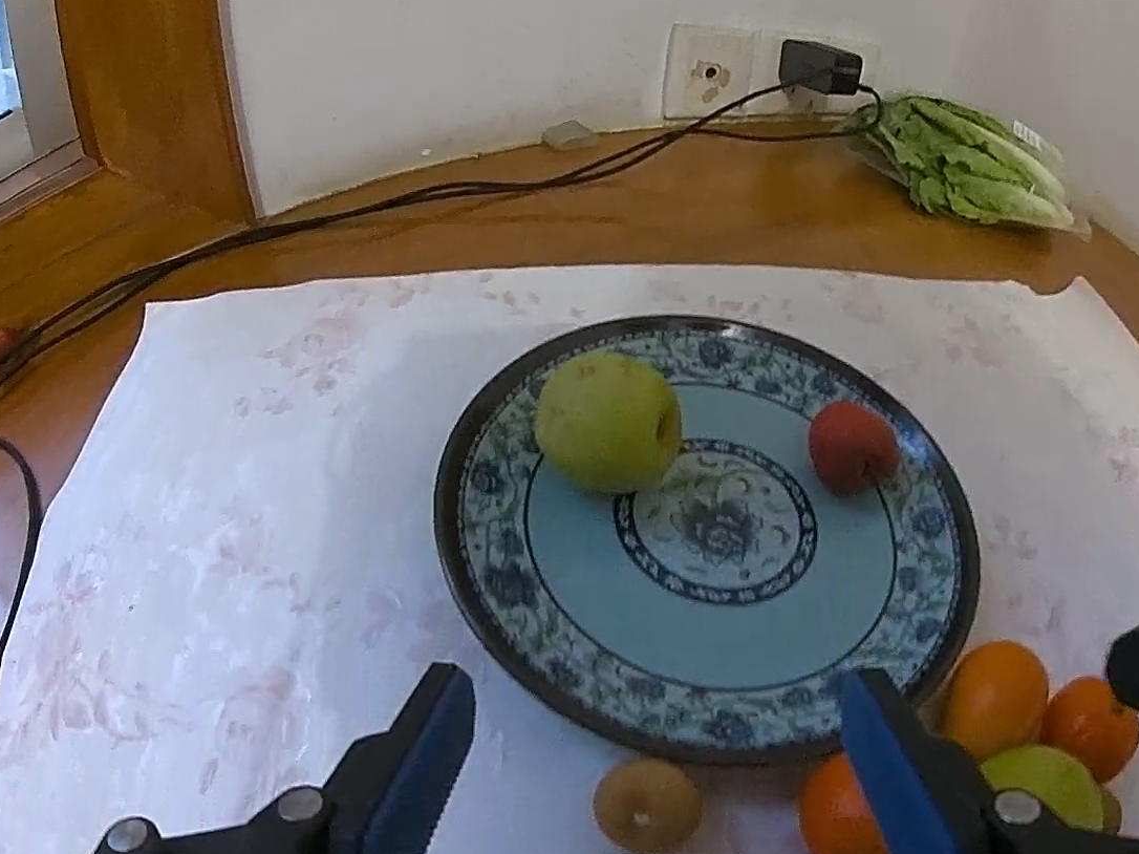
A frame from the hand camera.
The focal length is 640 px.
Question: Quick one: tapping the big green fruit at (1050, 773) to move it nearer the green apple at (607, 419). right or left side, as seen in the image?
A: right
B: left
Answer: A

Question: Placing ten identical items end to end, which would make the longer row: ten of the green apple at (607, 419) or the blue patterned plate at (694, 617)?
A: the blue patterned plate
B: the green apple
Answer: A

Question: If a lid made to fit the blue patterned plate at (694, 617) were put over the green apple at (607, 419), would it be too small?
A: yes
B: no
Answer: B

Question: From the camera's view, the space between the big green fruit at (1050, 773) and the green apple at (607, 419) lies on which side of the big green fruit at (1050, 773), left or right?
A: right
B: left
Answer: B

